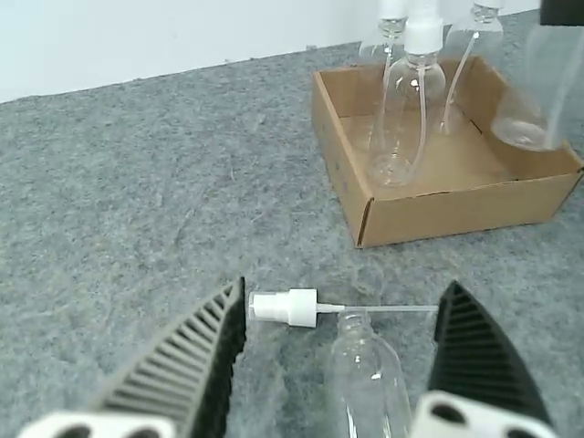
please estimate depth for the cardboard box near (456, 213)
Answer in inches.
12.1
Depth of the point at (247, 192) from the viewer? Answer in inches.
14.6
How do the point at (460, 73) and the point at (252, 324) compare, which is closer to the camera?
point at (252, 324)
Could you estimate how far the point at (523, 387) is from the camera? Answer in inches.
3.2
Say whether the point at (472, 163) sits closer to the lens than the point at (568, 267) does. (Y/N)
N.
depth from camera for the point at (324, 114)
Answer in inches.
14.7
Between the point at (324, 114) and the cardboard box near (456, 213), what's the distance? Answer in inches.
5.7
